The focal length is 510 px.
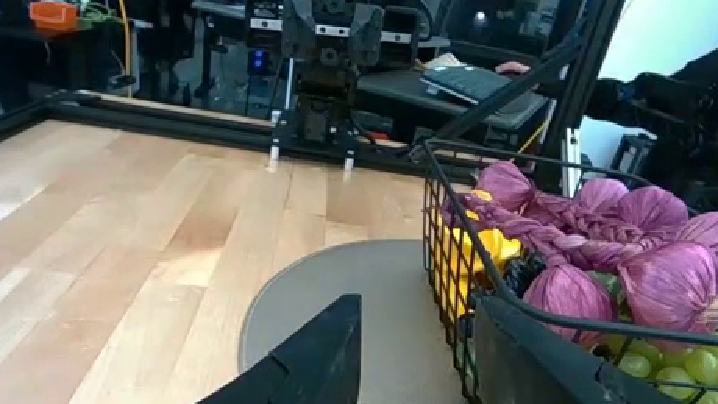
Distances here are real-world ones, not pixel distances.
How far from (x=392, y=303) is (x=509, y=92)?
1.397ft

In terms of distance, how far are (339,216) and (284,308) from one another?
0.192m

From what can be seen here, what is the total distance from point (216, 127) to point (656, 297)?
638 millimetres

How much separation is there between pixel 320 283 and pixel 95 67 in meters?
1.889

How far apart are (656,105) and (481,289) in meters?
0.754

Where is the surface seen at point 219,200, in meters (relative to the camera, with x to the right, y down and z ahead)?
(-0.151, -0.001, 0.555)

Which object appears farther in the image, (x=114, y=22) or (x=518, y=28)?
(x=518, y=28)

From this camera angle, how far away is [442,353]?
1.232 feet

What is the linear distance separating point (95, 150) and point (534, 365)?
65.6 cm

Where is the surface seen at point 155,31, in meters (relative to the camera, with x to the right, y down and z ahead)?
(-0.951, -0.792, 2.432)

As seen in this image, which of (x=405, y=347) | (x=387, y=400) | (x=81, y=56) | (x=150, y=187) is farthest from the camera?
(x=81, y=56)

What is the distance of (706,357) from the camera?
0.281 metres

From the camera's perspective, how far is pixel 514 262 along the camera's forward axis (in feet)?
1.061

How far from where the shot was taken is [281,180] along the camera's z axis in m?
0.640

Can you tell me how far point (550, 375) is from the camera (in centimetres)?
6.6

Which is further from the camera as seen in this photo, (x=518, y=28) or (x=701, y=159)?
(x=518, y=28)

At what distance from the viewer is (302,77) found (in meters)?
0.587

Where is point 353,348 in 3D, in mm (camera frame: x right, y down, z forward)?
(-1, 26, 87)

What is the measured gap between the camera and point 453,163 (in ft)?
2.505

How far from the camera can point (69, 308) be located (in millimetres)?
352

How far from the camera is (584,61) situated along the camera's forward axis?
664 mm

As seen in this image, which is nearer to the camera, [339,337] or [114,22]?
[339,337]

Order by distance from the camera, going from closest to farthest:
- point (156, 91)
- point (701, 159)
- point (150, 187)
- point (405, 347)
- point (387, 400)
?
point (387, 400)
point (405, 347)
point (150, 187)
point (701, 159)
point (156, 91)
